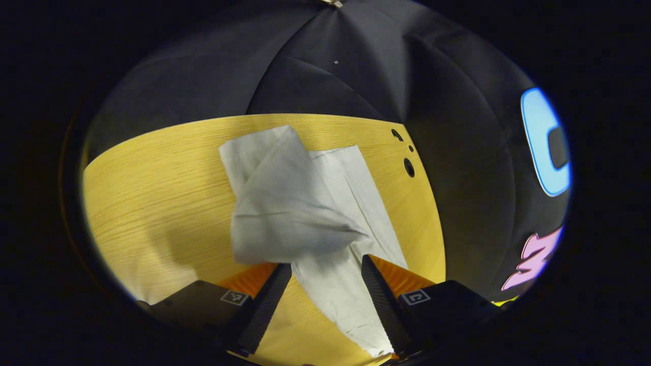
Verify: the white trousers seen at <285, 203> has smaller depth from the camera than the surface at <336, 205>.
yes
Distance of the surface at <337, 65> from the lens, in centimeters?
37.8 centimeters
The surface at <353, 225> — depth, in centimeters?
19.5 centimeters
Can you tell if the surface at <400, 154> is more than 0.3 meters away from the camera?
yes
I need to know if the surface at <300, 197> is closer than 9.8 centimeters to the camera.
no
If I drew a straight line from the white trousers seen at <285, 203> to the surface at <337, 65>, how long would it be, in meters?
0.505 meters
